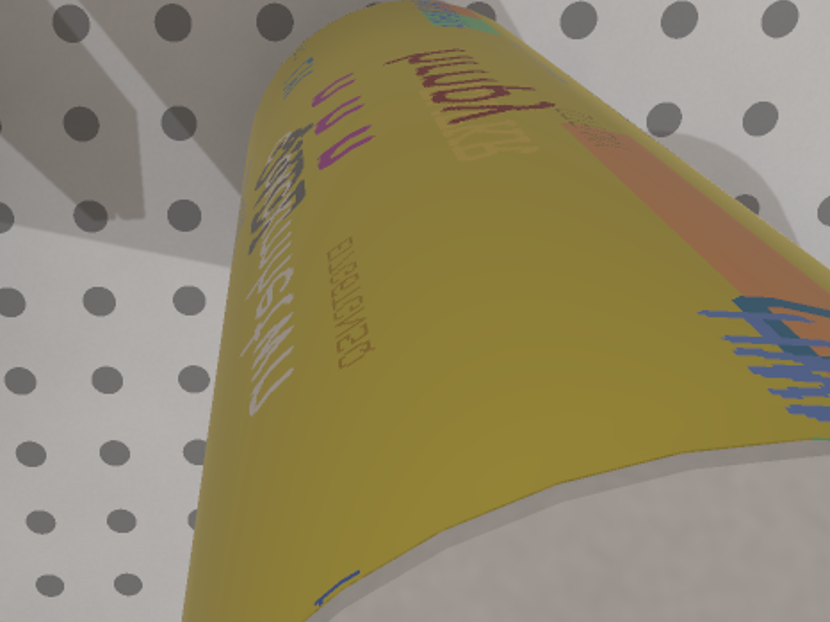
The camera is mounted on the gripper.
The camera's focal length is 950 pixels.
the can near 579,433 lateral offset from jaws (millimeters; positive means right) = +10
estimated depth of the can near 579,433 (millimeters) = 37
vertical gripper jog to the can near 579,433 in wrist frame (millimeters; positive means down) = -70
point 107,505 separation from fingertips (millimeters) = 78
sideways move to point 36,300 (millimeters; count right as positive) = -52
